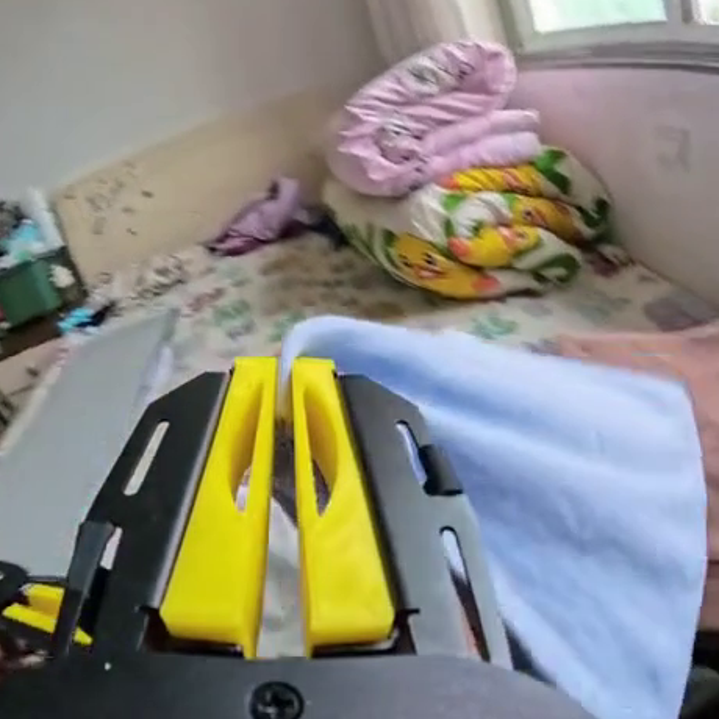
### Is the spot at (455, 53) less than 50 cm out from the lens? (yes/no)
No.

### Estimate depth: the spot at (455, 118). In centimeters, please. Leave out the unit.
102.8

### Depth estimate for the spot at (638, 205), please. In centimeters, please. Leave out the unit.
108.5

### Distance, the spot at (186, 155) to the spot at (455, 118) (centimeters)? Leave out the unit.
162.8

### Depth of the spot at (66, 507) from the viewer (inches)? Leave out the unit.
31.0

